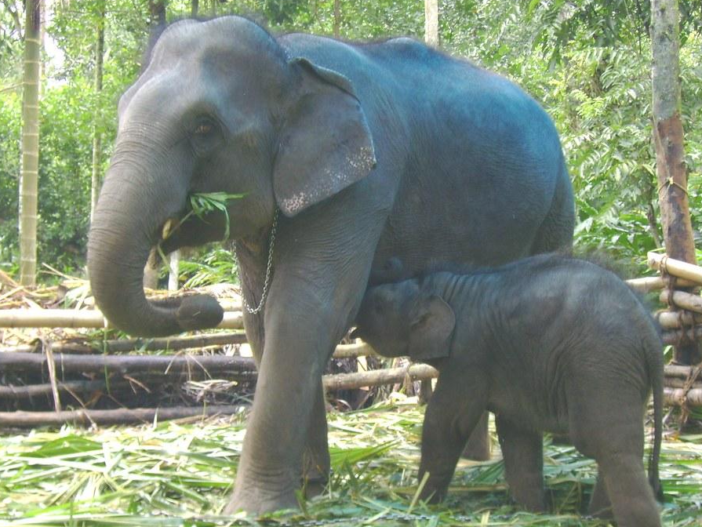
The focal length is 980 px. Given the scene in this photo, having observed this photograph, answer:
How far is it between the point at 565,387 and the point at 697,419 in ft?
8.44

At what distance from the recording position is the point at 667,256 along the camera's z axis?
6.21 m

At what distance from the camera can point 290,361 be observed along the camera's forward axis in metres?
3.77

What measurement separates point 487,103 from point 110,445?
256 centimetres

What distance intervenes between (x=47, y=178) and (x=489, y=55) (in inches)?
363

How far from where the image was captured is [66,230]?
64.2ft

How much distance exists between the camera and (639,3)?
8.40 meters

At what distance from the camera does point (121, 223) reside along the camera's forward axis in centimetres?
331

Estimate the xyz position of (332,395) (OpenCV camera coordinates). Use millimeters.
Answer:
(-134, 985, 7315)

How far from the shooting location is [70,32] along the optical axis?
42.8 ft

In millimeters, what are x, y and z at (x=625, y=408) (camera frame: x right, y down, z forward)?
(1016, 536, 3642)

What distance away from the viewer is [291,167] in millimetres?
3810

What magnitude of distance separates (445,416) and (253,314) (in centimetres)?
102

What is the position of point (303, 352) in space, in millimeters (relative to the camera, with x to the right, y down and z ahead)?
(-185, 344, 3789)

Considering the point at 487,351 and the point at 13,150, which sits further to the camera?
the point at 13,150

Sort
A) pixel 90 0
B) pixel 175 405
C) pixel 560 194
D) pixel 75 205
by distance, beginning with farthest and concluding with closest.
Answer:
pixel 75 205
pixel 90 0
pixel 175 405
pixel 560 194

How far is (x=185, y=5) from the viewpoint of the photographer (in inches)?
582

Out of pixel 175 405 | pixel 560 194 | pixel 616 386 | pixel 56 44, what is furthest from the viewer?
pixel 56 44

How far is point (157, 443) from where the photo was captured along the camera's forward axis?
5120 mm

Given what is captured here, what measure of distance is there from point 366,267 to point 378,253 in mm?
394

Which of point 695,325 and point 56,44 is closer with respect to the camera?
point 695,325

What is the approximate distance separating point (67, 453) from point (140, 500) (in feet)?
3.13

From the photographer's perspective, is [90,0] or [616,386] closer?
[616,386]
